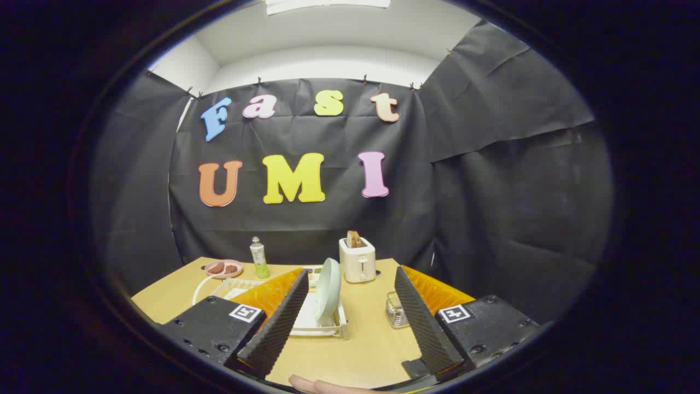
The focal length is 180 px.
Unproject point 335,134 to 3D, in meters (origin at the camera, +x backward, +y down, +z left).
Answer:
(-1.008, -0.472, 0.120)

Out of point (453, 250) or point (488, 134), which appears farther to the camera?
point (453, 250)

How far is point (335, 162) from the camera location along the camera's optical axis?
3.283 feet

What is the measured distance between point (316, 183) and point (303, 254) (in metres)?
0.463

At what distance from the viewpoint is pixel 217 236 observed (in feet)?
2.558

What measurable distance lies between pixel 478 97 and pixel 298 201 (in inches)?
45.69

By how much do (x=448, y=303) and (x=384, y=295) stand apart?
1.840 feet

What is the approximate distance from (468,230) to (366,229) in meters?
0.577

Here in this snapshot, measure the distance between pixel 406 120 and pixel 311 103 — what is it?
661mm

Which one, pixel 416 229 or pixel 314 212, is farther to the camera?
pixel 416 229

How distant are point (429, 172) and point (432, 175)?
35 millimetres

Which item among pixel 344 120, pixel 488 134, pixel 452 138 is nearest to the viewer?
pixel 488 134

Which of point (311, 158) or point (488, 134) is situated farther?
point (311, 158)

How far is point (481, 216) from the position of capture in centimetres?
66.3

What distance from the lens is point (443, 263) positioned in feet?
3.016

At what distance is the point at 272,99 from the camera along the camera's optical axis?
2.889 feet

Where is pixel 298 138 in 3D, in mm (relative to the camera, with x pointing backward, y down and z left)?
(-941, -428, 335)

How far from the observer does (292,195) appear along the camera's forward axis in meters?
0.931

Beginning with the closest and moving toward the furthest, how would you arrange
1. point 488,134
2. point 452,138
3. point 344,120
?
1. point 488,134
2. point 452,138
3. point 344,120

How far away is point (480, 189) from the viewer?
664mm

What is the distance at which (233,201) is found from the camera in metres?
0.826

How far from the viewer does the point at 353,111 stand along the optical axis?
104.0 centimetres

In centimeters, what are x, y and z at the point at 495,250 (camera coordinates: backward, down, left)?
(-54.8, 24.6, -60.7)
